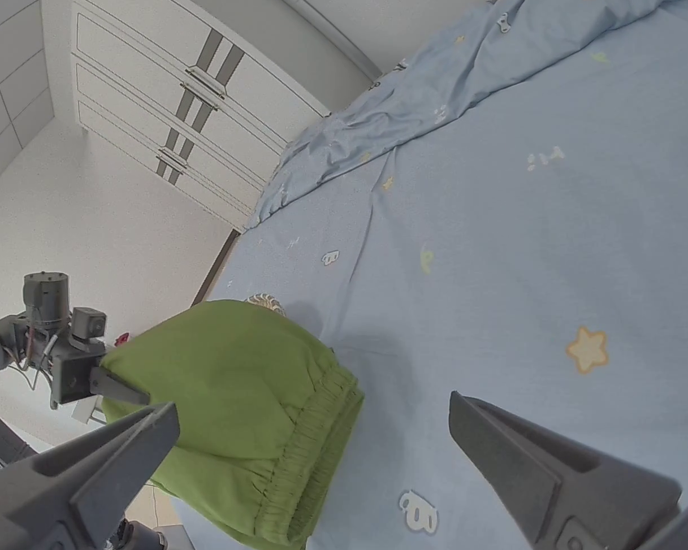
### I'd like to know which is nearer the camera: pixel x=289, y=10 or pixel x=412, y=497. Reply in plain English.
Closer: pixel x=412, y=497

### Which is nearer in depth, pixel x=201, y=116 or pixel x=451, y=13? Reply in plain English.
That's pixel x=451, y=13.

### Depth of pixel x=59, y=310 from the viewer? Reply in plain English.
Approximately 24.4 cm.

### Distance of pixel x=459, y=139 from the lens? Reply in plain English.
47.2 cm or so.

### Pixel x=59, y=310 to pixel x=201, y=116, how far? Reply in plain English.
They're about 154.7 cm apart.

